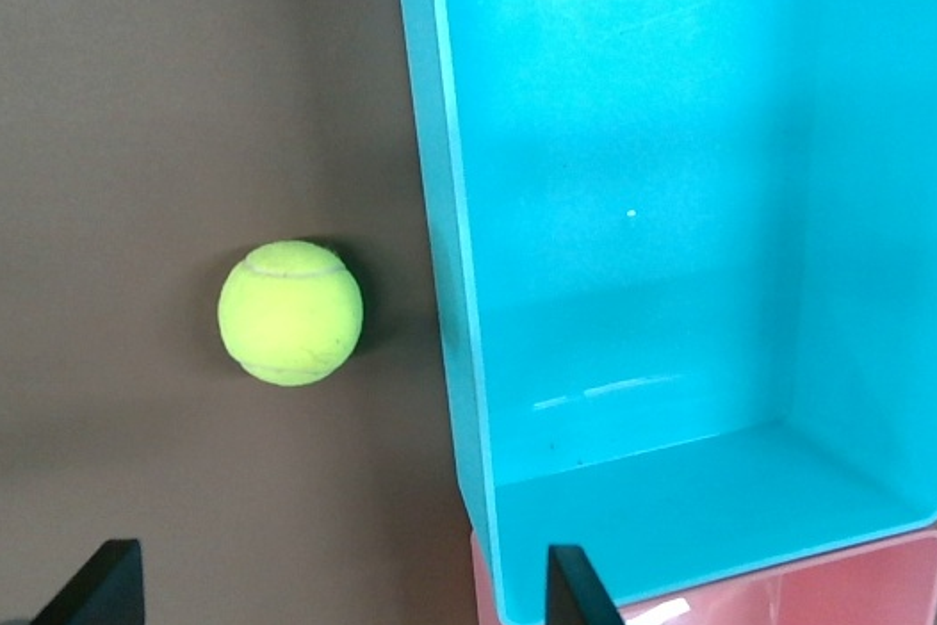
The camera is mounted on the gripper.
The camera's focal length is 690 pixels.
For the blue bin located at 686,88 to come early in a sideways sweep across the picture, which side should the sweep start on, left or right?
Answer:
Right.
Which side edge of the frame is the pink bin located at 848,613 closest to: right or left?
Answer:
Right.
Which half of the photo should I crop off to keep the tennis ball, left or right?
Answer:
Right.
